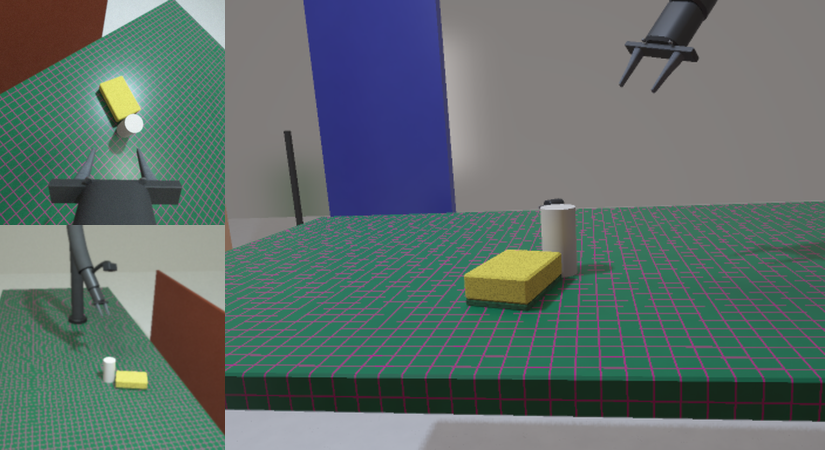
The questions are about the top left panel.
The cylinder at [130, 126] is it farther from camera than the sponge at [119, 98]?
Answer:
no
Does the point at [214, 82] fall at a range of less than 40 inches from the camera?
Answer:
yes
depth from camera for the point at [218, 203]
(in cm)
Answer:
about 34.2 centimeters
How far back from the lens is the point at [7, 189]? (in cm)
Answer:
about 27.4 centimeters
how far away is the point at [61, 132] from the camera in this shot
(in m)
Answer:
about 0.322 meters
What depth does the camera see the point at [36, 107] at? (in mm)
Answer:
about 327 millimeters
